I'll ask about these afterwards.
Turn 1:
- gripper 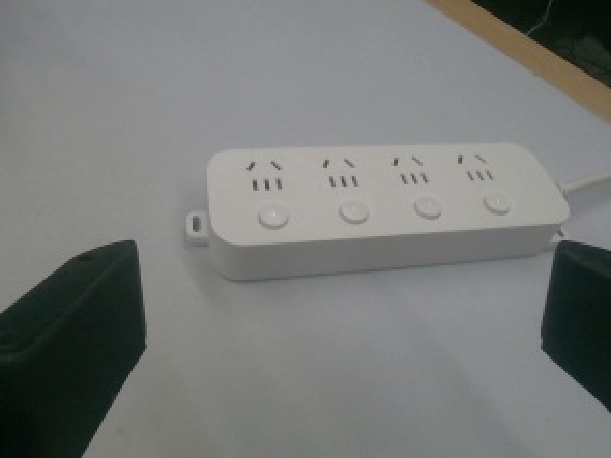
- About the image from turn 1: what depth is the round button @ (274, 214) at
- 222 millimeters
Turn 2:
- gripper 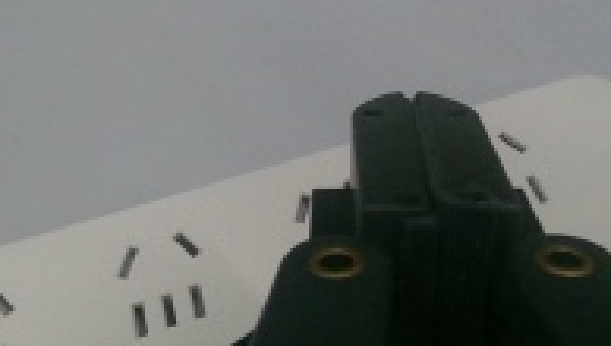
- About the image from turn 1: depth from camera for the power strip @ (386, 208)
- 237 millimeters
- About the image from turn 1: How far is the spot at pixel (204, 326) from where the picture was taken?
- 215 millimeters
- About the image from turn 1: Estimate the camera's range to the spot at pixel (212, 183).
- 230 millimeters
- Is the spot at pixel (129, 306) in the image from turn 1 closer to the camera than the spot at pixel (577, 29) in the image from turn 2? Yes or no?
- yes
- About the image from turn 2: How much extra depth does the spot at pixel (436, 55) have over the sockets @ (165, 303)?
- 71 millimeters
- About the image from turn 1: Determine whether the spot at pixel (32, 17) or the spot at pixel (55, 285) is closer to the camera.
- the spot at pixel (55, 285)
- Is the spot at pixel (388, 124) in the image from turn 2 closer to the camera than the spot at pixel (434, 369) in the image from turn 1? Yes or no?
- yes
